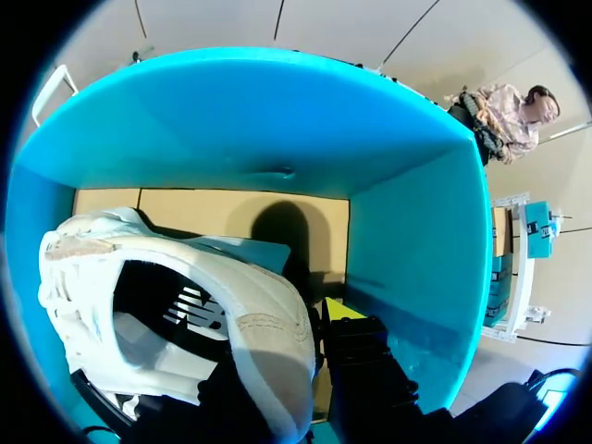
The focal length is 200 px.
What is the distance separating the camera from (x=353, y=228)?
0.173 m

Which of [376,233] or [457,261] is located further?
[376,233]

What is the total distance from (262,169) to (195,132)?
53 mm

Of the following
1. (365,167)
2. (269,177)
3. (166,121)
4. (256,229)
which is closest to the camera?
(166,121)

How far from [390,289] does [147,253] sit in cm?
14.2

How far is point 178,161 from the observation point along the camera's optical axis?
0.314 ft

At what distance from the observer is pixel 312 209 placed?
0.579 feet

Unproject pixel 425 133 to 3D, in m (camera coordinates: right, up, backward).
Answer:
(0.048, 0.039, -0.063)

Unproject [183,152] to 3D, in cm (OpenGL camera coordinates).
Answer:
(-6.9, 4.2, -8.6)

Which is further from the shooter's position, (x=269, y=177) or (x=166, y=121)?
(x=269, y=177)

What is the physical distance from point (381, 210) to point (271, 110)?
10.1 centimetres

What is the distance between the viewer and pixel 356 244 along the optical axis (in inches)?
6.52

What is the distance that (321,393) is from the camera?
163 millimetres

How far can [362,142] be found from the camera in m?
0.080

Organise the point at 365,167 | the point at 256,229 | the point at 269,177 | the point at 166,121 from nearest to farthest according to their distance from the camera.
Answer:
the point at 166,121, the point at 365,167, the point at 269,177, the point at 256,229

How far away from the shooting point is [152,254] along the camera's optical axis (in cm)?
7.1

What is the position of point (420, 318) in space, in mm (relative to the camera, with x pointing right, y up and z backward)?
(59, -49, -84)

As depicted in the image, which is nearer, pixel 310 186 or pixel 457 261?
pixel 457 261

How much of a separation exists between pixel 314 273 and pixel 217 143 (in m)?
0.132

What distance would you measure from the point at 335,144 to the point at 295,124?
0.023m

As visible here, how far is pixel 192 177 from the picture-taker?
0.124 meters

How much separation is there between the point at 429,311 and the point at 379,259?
0.057 metres

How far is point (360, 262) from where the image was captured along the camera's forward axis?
157mm
